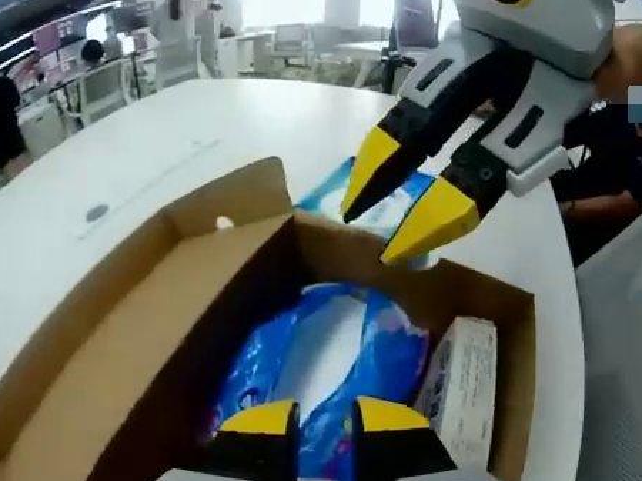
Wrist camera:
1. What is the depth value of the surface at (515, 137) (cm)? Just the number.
10.2
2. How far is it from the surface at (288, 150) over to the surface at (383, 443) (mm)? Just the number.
428
